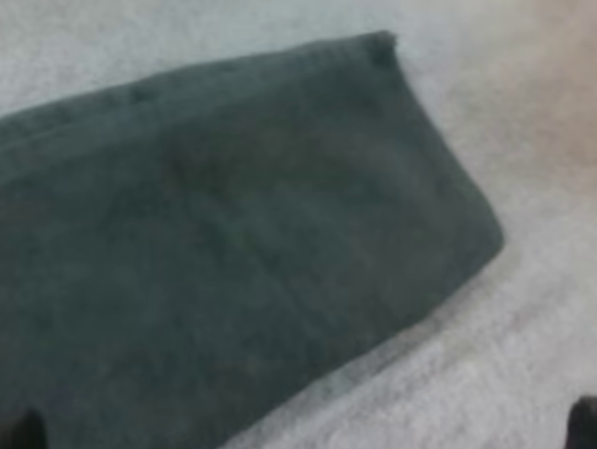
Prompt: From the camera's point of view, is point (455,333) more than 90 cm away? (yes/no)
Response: no

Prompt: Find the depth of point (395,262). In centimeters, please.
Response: 40.9

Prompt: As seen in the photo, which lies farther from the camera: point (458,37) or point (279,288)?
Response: point (458,37)

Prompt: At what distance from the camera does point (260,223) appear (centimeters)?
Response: 37.1

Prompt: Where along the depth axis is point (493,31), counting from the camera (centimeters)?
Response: 52.2

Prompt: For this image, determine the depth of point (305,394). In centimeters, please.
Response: 35.4

